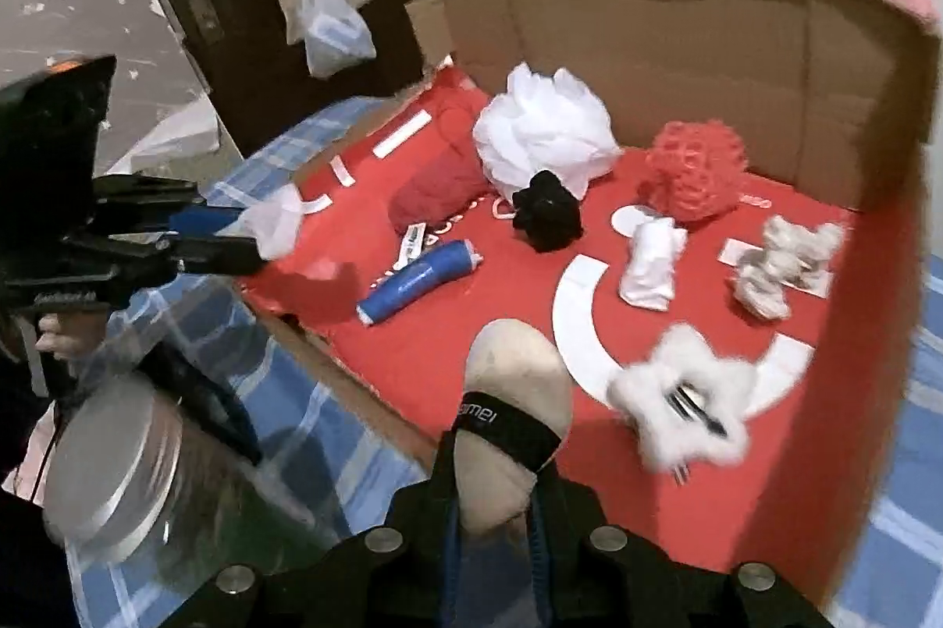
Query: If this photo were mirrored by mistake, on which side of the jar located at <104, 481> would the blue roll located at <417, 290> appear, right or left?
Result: Left
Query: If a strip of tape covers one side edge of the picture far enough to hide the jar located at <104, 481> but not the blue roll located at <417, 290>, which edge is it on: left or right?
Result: Left
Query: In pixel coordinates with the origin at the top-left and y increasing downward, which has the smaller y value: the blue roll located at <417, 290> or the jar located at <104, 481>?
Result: The blue roll
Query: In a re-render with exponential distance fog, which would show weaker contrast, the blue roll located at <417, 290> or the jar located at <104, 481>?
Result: The blue roll
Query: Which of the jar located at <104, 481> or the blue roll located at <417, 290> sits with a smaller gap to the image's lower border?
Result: The jar
